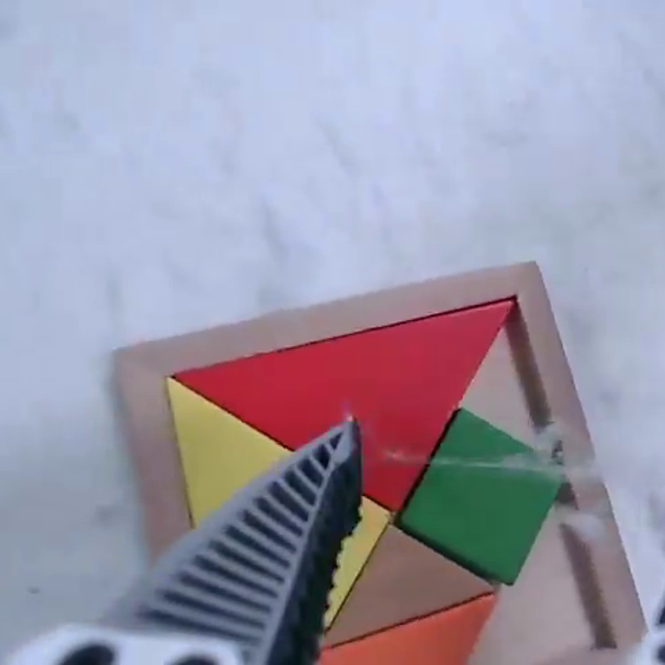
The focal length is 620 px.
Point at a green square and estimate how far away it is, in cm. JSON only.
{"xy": [480, 491], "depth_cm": 16.1}
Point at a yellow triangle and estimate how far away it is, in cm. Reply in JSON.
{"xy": [218, 449], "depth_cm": 15.3}
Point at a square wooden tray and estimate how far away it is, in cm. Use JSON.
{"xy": [315, 323], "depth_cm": 16.4}
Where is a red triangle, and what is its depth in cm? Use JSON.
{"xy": [370, 376], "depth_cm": 16.3}
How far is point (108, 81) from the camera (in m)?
0.18
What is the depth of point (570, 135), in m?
0.20
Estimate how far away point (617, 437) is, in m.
0.18
